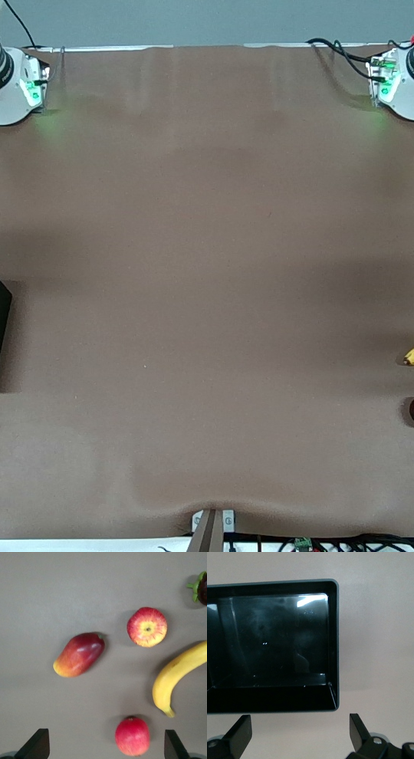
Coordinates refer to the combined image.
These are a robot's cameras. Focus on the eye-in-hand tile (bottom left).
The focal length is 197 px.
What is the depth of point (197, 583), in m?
0.347
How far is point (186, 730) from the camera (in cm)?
45.6
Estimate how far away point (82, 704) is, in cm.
46.6
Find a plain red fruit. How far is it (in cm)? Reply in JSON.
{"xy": [133, 736], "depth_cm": 40.4}
